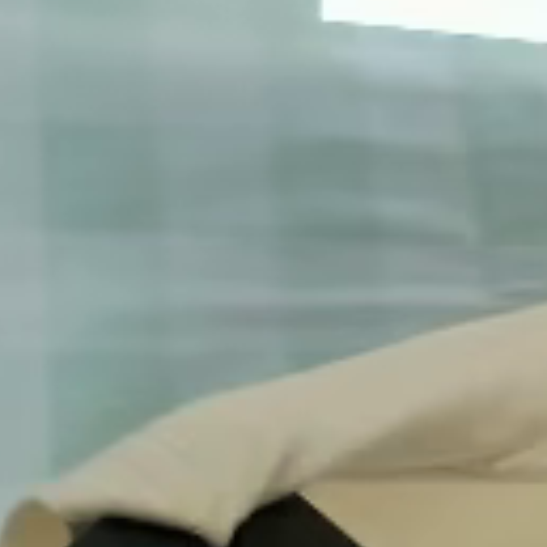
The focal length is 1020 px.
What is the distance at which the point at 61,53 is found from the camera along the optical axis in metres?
0.348

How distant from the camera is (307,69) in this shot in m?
0.376

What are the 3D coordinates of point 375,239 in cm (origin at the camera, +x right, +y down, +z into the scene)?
(3.6, -1.2, 36.2)

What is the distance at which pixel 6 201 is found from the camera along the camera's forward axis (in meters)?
0.326

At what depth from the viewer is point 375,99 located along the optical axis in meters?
0.381

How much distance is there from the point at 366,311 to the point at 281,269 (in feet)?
0.108

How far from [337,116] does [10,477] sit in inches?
6.79

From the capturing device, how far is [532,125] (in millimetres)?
399

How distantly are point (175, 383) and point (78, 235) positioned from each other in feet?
0.190

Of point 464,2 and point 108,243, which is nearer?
point 108,243

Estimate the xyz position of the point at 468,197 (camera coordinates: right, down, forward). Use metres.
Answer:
(0.071, -0.028, 0.380)

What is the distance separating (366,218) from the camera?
0.364m

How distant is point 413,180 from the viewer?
375 mm

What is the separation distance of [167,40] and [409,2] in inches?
3.94

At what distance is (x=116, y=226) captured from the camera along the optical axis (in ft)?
1.097

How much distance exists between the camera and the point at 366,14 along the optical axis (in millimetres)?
393

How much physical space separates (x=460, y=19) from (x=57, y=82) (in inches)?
6.36

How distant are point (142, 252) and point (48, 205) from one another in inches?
1.33

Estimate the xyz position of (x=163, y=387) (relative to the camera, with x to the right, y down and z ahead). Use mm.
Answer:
(-35, 36, 320)
